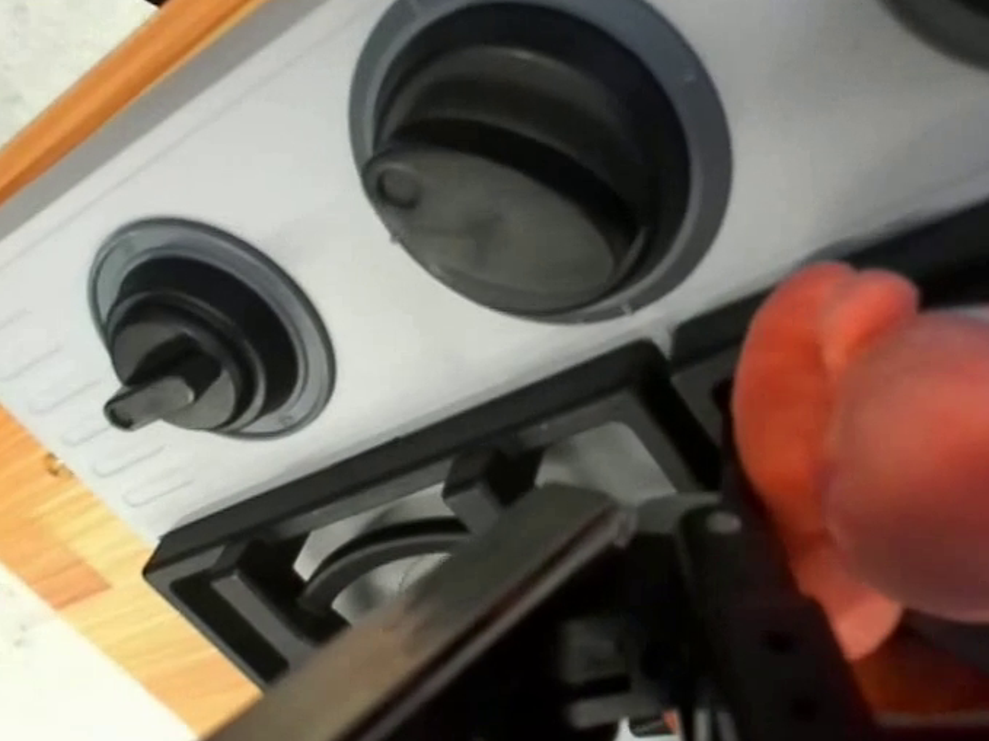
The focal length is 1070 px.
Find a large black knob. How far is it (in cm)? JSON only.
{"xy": [511, 189], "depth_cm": 14.4}
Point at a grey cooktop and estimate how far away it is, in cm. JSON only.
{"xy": [790, 131], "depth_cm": 15.0}
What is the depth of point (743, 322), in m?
0.162
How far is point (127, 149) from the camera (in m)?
0.180
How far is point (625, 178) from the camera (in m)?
0.147
